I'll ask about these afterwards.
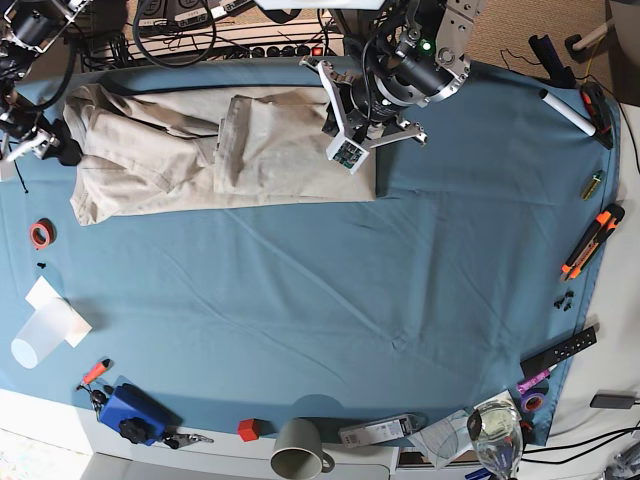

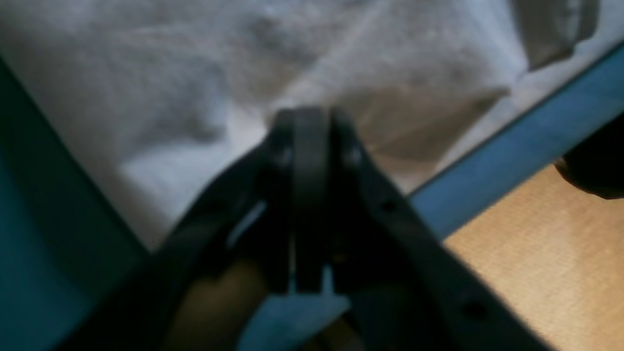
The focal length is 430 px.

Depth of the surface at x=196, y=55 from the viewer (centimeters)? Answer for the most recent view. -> 13.4
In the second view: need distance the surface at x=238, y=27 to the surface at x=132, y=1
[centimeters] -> 3.4
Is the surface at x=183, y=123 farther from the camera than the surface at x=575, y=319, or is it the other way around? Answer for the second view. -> surface at x=575, y=319
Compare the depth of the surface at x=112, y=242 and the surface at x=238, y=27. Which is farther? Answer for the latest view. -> surface at x=112, y=242
